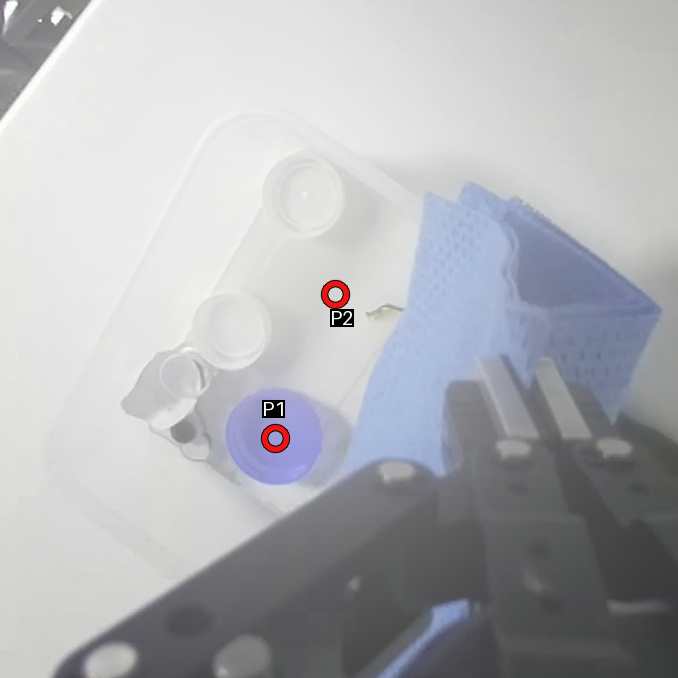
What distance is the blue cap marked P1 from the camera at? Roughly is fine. Around 36 cm
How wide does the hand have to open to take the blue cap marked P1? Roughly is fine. Around 4 cm
